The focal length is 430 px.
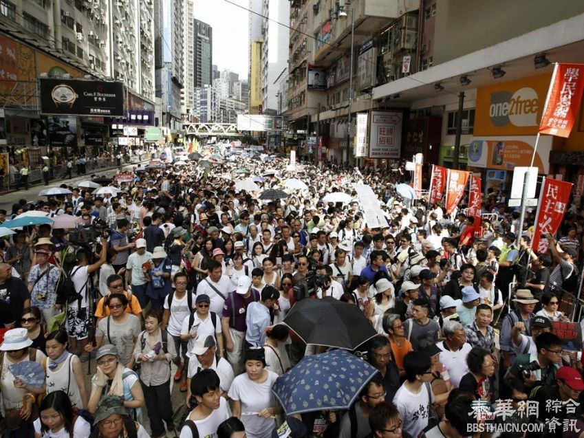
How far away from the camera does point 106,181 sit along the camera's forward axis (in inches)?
666

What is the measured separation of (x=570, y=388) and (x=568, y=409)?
0.53 feet

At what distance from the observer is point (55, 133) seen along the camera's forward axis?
110ft

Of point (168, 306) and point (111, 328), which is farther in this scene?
point (168, 306)

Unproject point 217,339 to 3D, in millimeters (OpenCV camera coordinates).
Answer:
(-821, 1331, 4723)

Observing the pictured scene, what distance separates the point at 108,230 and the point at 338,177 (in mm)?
18248

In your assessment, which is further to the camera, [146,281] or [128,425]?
[146,281]

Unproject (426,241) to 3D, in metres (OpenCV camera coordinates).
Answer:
(2.58, 0.42, 8.18)

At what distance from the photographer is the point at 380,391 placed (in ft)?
10.7

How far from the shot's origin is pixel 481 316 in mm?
4596

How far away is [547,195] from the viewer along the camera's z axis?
780 centimetres

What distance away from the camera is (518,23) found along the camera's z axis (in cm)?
1542

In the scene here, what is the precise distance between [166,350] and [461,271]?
4166 mm

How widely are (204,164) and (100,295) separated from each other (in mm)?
16189

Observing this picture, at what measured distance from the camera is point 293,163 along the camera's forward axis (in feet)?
86.4

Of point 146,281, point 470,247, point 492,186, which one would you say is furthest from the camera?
point 492,186

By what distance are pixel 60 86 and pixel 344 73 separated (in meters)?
25.7

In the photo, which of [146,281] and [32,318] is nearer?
[32,318]

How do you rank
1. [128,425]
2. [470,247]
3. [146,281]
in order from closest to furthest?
[128,425] → [146,281] → [470,247]

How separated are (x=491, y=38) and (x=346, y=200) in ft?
34.6

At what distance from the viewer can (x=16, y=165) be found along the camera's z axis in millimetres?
26592

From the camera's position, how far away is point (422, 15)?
25.7 m

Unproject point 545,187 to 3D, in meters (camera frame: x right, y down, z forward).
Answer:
(4.63, -0.58, 7.81)
